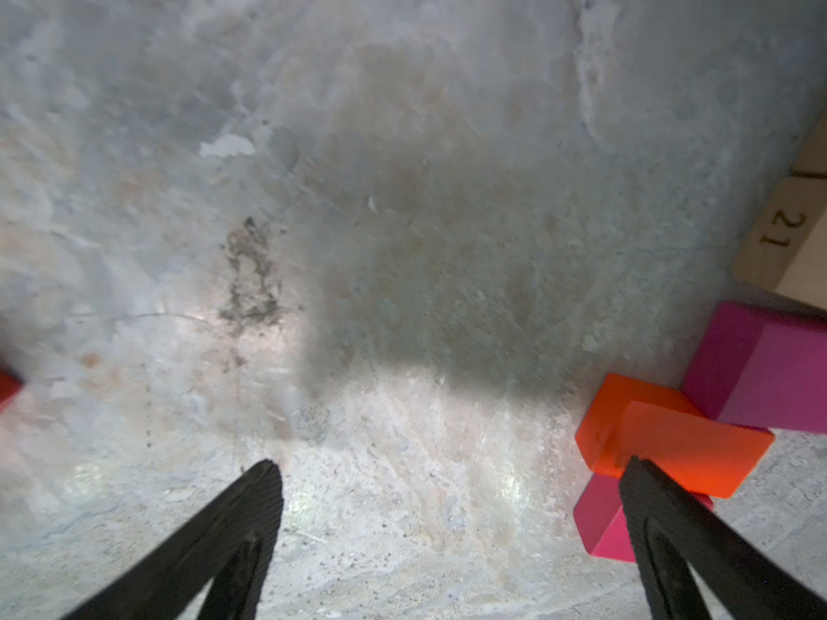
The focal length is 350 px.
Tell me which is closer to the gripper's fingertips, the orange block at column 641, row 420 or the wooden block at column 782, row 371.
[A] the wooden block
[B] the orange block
[B] the orange block
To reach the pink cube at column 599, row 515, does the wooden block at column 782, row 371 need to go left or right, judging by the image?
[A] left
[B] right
[A] left
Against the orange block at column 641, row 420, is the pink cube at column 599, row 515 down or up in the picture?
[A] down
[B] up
[A] down
